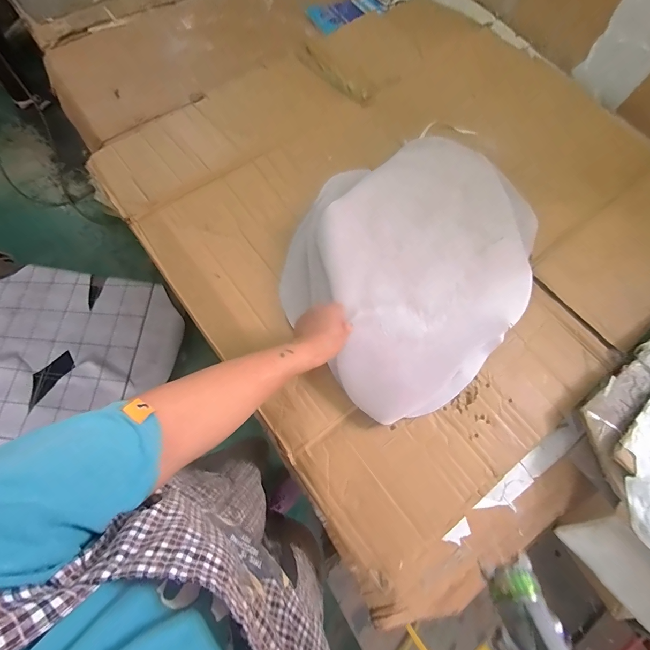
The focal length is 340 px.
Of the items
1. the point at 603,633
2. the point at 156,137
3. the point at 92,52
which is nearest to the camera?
the point at 156,137

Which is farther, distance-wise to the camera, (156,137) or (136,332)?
(136,332)

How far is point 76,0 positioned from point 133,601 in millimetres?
1387

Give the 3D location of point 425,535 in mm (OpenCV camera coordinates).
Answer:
(155, 322, 521)

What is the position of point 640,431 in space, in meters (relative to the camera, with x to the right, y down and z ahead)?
(0.480, 0.162, 0.518)

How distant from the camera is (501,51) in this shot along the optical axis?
82.5 cm

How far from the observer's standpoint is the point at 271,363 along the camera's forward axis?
1.339 feet

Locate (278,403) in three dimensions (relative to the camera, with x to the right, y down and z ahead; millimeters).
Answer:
(-79, 133, 575)

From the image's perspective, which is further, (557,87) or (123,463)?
(557,87)

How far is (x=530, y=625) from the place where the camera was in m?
0.199

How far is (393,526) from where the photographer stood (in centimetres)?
52.4

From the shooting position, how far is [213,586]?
0.645 feet

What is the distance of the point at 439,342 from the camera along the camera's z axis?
1.837 feet

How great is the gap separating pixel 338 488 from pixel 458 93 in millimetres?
933

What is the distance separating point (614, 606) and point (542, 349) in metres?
0.801

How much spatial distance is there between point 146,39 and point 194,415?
1056mm

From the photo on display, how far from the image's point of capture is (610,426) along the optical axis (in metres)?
0.535

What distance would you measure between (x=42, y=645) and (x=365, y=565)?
0.469 metres

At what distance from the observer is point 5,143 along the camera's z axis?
4.988ft

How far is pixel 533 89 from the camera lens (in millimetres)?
815

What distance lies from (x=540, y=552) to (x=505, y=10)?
1.637 metres

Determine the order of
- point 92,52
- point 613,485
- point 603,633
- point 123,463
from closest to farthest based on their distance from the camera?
1. point 123,463
2. point 613,485
3. point 92,52
4. point 603,633

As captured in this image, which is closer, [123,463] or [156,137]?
[123,463]
